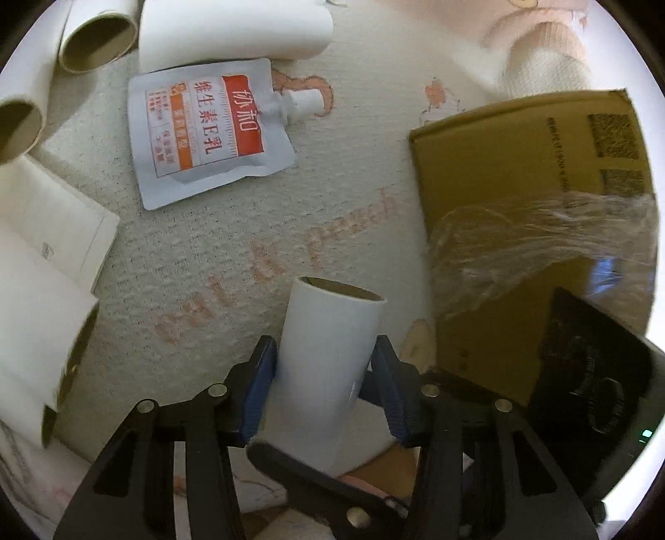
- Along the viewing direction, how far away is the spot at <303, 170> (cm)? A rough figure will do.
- Approximately 13 centimeters.
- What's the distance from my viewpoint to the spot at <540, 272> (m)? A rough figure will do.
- Close to 0.13 meters.
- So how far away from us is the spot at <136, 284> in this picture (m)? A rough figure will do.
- It's 0.09 meters away.
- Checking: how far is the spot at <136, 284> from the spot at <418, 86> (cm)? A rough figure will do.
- It comes to 28 centimeters.
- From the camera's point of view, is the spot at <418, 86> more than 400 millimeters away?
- no
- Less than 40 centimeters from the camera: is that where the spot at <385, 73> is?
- yes
